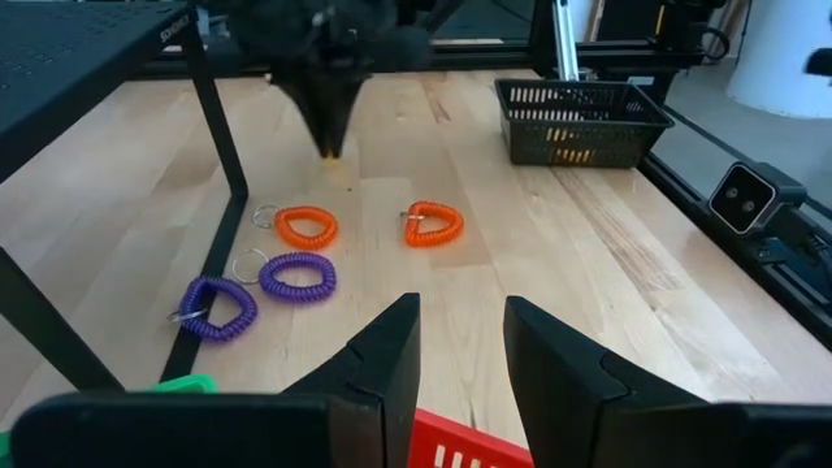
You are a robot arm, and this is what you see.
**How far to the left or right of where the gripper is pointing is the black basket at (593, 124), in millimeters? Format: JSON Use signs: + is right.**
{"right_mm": 149}

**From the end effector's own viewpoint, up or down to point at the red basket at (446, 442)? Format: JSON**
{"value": "down"}

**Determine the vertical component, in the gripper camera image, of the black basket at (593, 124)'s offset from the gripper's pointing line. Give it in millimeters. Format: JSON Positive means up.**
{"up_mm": 22}

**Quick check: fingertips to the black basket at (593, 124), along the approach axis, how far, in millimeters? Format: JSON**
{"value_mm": 303}

